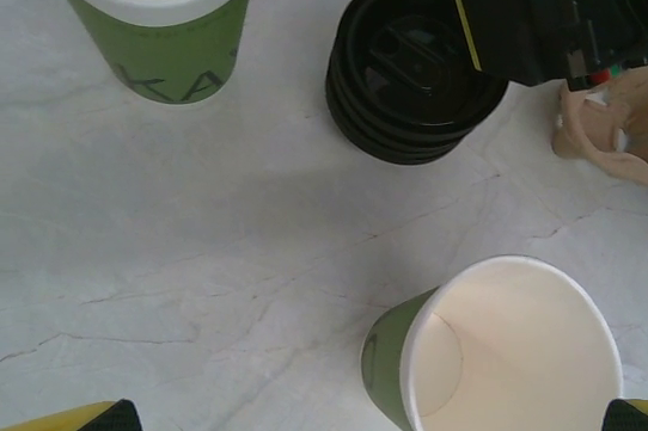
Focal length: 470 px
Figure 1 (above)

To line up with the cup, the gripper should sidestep right.
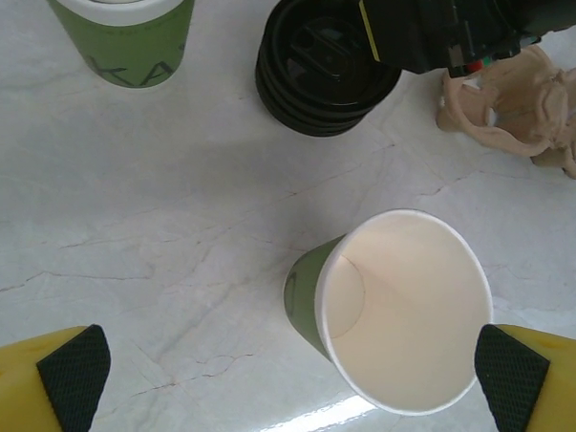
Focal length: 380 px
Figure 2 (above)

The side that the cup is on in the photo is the right.
